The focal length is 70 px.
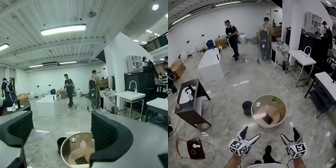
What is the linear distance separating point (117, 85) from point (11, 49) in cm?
466.5

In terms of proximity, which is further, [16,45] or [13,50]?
[13,50]

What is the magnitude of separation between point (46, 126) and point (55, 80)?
11.424 feet

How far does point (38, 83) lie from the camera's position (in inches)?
168.19

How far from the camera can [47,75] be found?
4435 millimetres

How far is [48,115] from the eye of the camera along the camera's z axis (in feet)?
7.346

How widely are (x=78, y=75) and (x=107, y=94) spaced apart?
122.44 inches

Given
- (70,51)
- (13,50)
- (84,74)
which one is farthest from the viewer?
(84,74)

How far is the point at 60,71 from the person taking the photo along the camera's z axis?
15.482 ft

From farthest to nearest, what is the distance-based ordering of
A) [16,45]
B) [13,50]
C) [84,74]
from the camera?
[84,74] > [13,50] > [16,45]

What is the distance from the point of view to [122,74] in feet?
7.710

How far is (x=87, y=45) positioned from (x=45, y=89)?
3.988 metres

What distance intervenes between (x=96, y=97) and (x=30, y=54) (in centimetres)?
395.9

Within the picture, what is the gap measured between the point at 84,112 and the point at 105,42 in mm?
2971

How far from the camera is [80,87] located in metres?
5.305

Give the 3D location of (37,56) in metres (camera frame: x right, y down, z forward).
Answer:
(-2.735, -1.690, 3.296)

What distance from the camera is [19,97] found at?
2.895 meters

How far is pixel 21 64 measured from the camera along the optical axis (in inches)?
133.70

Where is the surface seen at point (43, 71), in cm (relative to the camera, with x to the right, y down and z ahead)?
(-287.5, -86.9, 433.9)

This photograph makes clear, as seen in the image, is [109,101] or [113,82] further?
[113,82]

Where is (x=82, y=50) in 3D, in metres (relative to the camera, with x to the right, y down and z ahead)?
(-0.015, -1.932, 3.815)

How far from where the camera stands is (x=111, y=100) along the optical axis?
2466 millimetres
